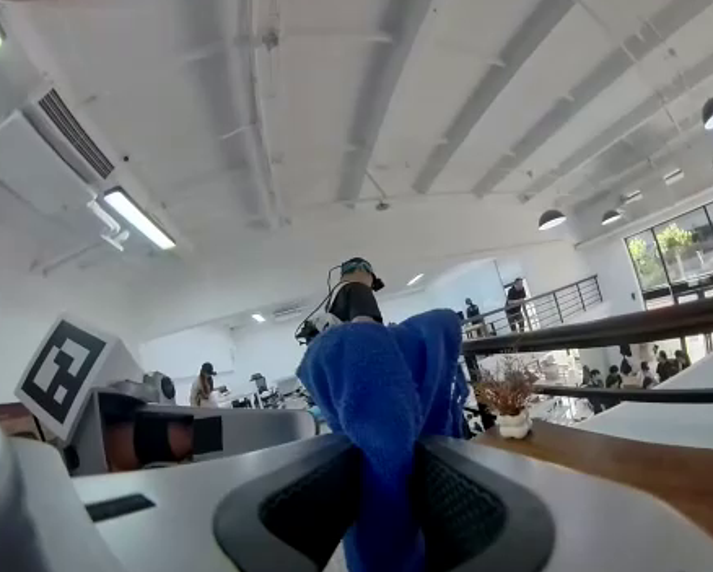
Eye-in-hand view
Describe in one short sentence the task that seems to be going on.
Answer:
The gripper is picking up or moving a piece of fabric.
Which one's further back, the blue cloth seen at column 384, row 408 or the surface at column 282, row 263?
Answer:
The surface at column 282, row 263
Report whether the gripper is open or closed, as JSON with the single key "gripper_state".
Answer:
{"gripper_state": "closed"}
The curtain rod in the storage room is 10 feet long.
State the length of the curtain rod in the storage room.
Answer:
10 feet
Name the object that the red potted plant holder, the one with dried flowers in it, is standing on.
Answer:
The pot is white, not red; it stands on a brown wooden surface.
